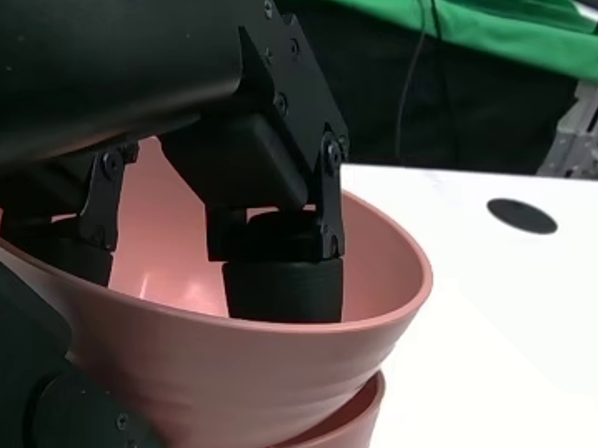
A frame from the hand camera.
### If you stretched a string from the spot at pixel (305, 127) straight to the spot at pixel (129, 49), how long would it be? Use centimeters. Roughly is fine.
around 6 cm

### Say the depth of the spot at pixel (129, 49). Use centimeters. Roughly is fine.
around 7 cm

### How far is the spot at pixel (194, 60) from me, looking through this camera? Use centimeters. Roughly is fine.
around 8 cm

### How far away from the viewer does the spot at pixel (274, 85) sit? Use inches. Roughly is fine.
around 4 in

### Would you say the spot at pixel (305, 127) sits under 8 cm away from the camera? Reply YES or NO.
NO

